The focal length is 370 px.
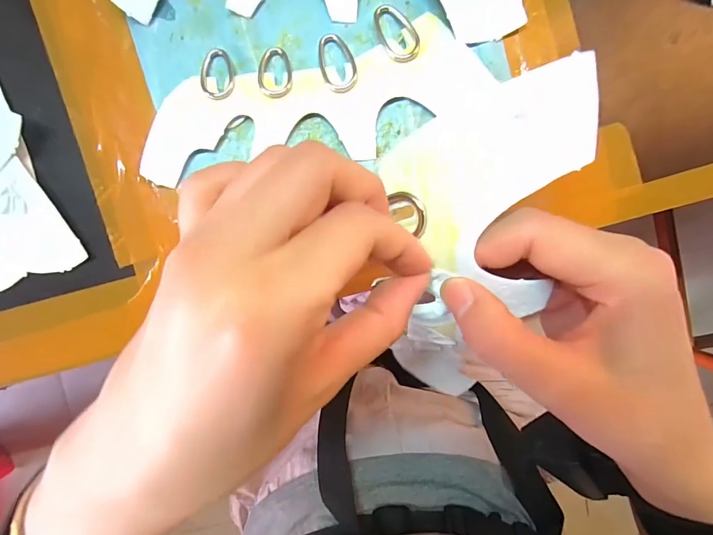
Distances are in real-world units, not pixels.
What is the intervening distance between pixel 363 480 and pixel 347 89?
292 millimetres

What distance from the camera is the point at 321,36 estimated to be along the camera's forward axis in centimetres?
21.3

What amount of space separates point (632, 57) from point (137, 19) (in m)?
0.282

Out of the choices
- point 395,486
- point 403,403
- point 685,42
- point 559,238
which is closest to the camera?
point 559,238

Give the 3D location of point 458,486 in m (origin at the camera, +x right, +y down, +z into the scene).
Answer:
(0.084, 0.181, 0.305)

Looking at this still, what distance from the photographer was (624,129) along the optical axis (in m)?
0.211

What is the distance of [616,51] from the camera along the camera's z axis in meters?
0.208

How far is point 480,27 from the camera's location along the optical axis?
20.7cm

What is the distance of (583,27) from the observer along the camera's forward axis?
0.684 feet

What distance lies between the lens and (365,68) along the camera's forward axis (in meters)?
0.211

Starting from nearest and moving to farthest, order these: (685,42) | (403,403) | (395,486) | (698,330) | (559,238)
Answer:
(559,238), (685,42), (395,486), (403,403), (698,330)

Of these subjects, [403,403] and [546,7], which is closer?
[546,7]

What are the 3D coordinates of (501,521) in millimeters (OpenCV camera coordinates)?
(124, 217, 317)

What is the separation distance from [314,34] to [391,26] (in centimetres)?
4.4

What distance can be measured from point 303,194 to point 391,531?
0.302 m

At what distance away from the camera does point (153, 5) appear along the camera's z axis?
21.3 centimetres

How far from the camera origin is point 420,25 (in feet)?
0.690

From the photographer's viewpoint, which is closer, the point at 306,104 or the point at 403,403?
the point at 306,104

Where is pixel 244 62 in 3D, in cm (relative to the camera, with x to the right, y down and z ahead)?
(-6.5, -11.9, 21.6)

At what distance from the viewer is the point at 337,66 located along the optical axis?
0.213 m

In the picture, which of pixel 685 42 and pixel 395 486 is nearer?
pixel 685 42

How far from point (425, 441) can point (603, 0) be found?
0.332 metres

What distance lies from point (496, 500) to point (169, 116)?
1.234 feet
